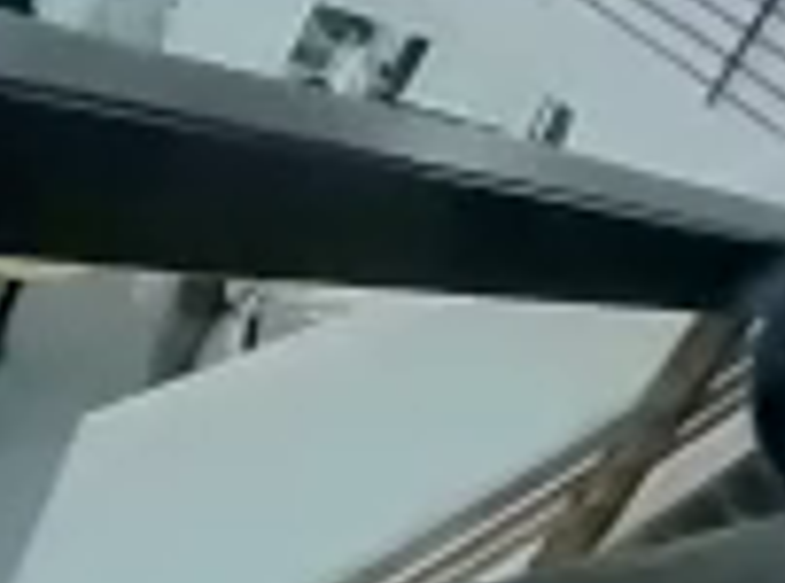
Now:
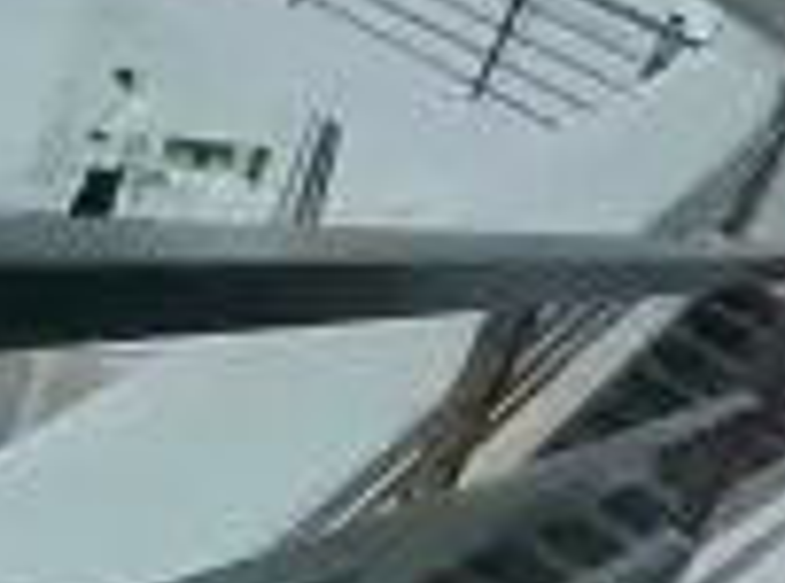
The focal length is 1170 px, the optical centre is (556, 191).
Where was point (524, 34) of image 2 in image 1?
[770, 41]
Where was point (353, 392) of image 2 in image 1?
[543, 373]
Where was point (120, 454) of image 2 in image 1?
[293, 392]
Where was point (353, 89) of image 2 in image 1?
[589, 74]
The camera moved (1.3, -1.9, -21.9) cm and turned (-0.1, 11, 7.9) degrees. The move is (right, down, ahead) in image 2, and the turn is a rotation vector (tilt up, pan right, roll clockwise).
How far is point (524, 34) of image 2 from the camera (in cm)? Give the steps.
Match in image 1: (770, 41)
Lens distortion: small
Corrected for the turn = (770, 41) rotated by (0.1, -11, -7.9) degrees = (521, 29)
Disparity in y = 29 - 34 = -5 px, too small to triangulate
Depth by eye ≈ 696.1 cm
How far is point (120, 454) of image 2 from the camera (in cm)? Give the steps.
Match in image 1: (293, 392)
Lens distortion: too large to triangulate
Depth by eye ≈ 293.0 cm
